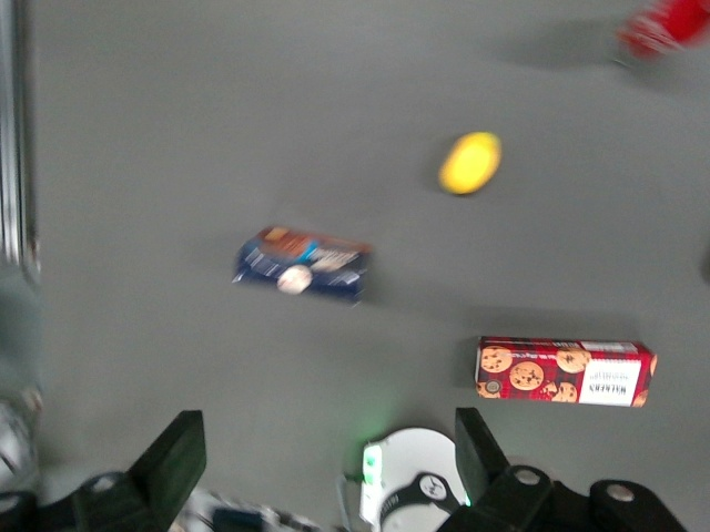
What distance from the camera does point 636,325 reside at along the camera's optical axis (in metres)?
0.575

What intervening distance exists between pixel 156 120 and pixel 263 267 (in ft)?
0.857

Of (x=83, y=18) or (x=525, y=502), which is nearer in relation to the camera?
(x=525, y=502)

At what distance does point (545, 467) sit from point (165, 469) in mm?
671

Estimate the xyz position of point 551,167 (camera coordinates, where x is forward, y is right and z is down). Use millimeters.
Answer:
(522, 236, -127)

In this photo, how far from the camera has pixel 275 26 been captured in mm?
516

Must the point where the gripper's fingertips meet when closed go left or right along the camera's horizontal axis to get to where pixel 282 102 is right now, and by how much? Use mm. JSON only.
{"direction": "left", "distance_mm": 83}

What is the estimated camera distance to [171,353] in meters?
0.664

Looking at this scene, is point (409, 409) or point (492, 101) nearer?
point (492, 101)

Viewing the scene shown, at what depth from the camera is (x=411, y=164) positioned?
542 mm

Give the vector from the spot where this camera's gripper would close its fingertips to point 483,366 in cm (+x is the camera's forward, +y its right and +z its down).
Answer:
(38.9, 17.3, 6.9)

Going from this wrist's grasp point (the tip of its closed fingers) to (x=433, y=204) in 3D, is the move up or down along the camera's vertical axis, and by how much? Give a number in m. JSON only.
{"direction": "up", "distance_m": 0.139}

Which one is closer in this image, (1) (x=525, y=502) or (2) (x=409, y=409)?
(1) (x=525, y=502)

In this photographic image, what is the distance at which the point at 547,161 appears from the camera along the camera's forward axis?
0.520 meters

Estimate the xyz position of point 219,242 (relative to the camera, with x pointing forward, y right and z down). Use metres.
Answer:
(0.603, -0.195, -0.041)

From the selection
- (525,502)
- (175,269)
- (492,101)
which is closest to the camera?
(525,502)

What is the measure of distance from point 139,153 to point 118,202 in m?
0.079

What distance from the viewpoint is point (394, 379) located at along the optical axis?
0.636 metres

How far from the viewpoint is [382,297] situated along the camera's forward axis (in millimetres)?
600

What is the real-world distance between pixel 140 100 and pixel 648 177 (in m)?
0.645

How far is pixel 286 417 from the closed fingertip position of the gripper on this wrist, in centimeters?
55.0

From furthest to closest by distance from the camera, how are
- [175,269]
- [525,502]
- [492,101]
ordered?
[175,269] > [492,101] > [525,502]

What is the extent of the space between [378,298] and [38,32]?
0.563 m

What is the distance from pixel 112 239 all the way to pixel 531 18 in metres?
0.618

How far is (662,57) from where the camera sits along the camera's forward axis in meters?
0.473

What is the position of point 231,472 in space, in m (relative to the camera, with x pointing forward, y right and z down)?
(0.715, -0.212, 0.336)

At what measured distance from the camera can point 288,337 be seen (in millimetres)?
636
